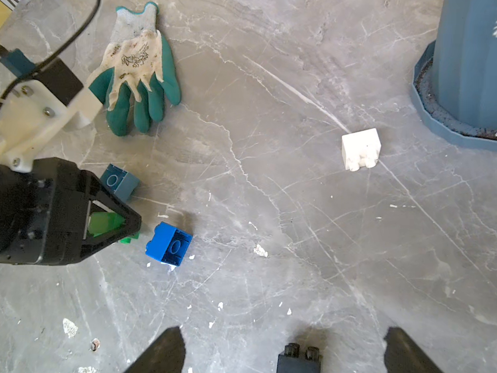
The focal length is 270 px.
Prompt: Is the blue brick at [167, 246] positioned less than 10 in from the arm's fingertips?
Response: yes

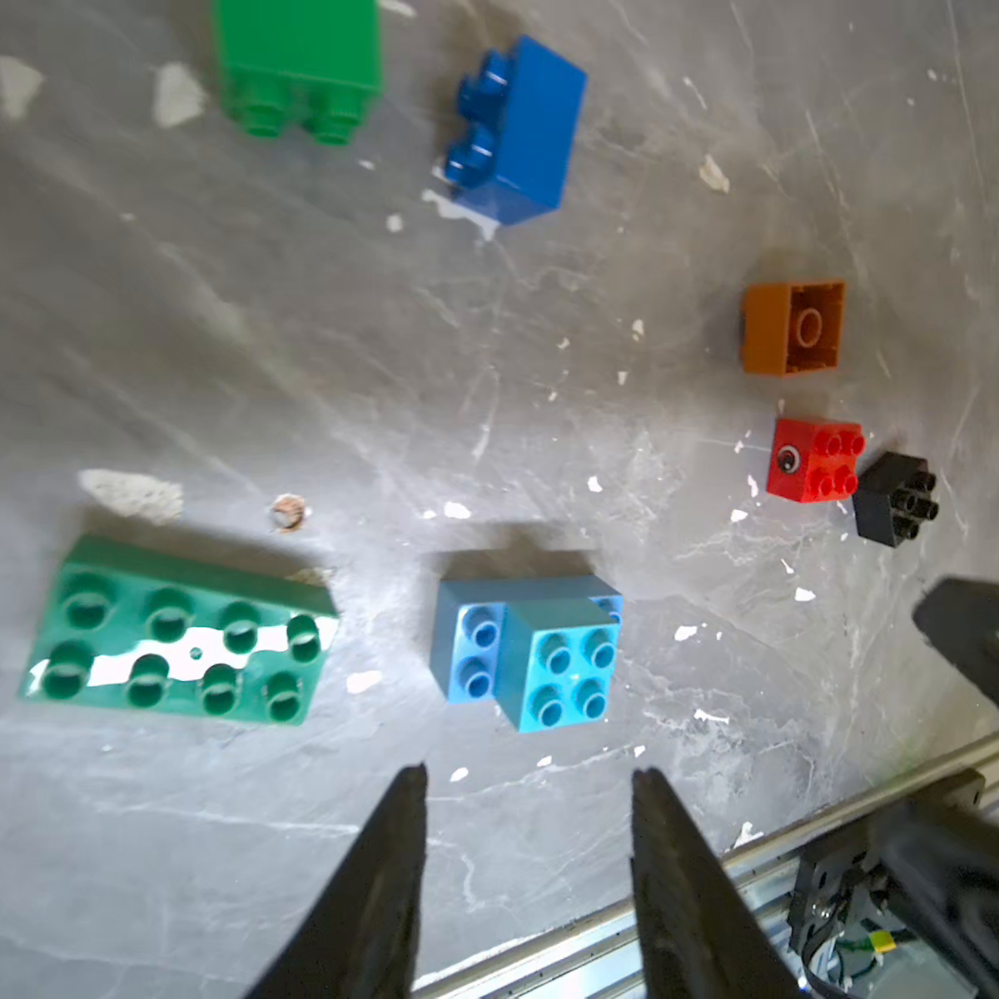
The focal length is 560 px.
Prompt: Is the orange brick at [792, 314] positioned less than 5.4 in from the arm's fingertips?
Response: no

